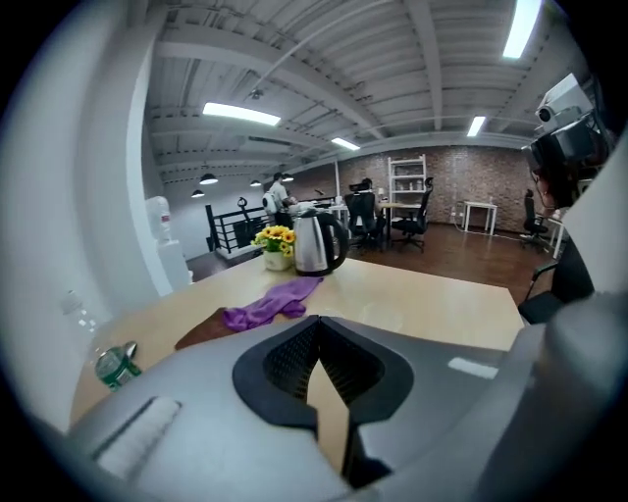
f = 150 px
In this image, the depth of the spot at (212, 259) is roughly 345.2 cm.
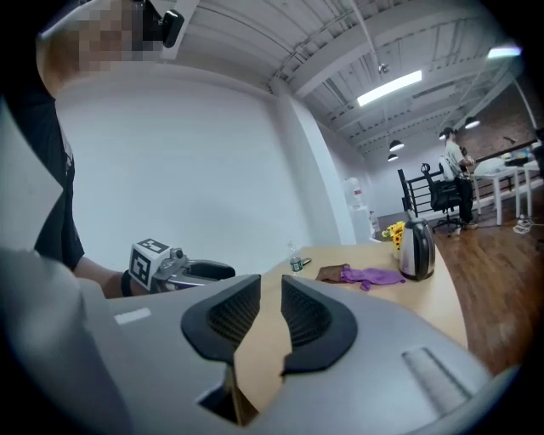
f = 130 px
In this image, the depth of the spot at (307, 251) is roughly 105.6 cm.
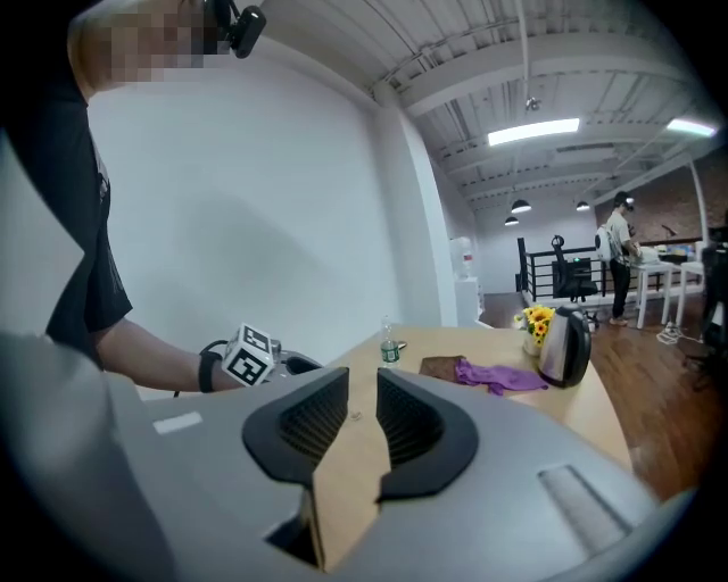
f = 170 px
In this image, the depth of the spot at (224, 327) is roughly 48.1 cm.
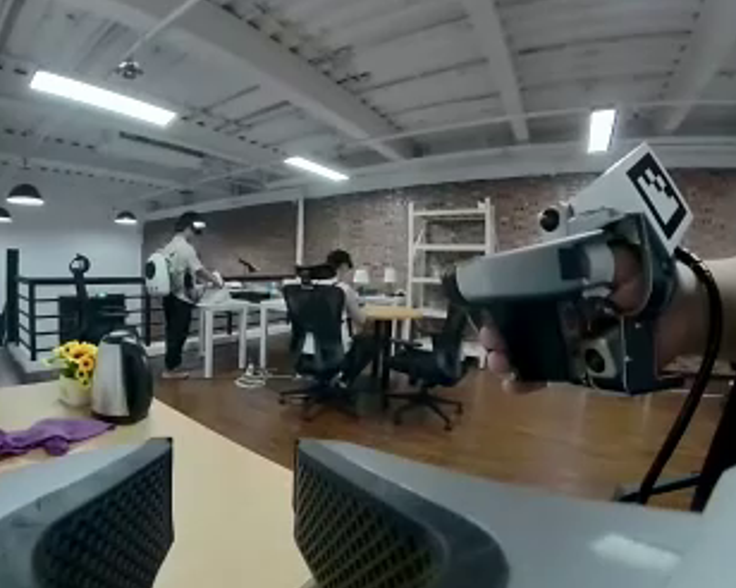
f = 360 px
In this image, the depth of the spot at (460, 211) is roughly 495.5 cm.
